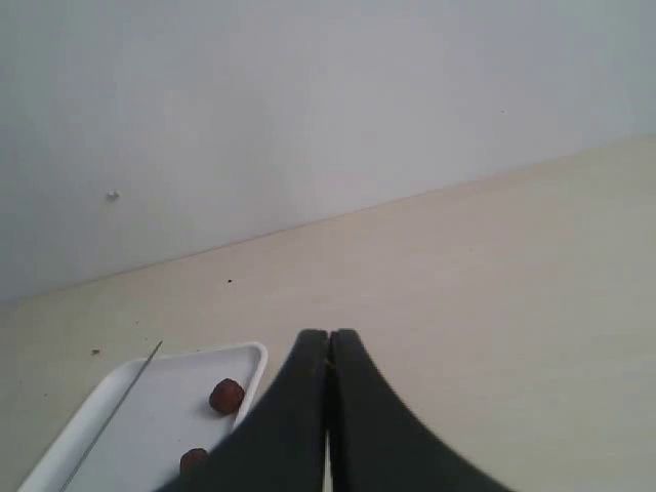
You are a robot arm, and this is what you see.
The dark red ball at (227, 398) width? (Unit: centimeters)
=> 2.6 centimetres
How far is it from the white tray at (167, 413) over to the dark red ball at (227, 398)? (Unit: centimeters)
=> 7.4 centimetres
